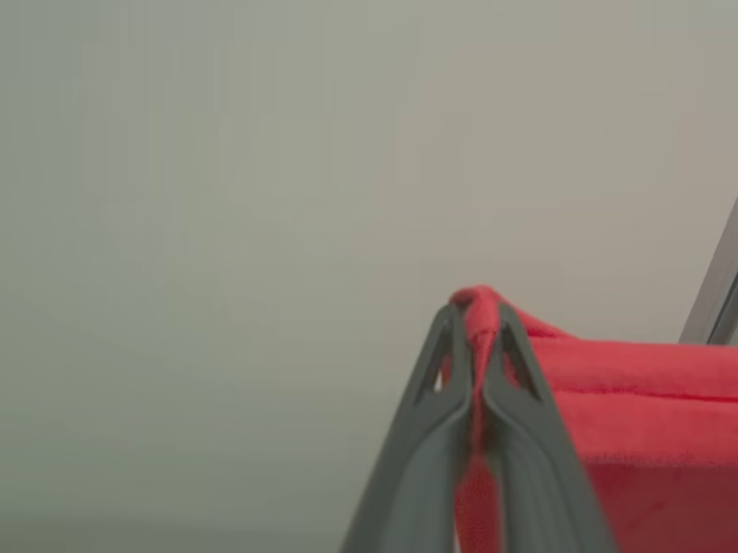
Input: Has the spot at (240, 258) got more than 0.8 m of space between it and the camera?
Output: no
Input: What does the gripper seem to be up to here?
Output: It seems to be picking up or moving a piece of red fabric.
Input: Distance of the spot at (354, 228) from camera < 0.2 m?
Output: no
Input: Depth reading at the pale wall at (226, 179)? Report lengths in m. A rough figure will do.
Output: 0.41 m
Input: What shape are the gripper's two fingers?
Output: They are long and taper towards narrower tips.
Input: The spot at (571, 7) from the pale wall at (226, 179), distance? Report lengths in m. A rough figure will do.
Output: 0.26 m
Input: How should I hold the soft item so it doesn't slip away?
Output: Pinch a fold of the red fabric firmly between both jaws and move it gently.
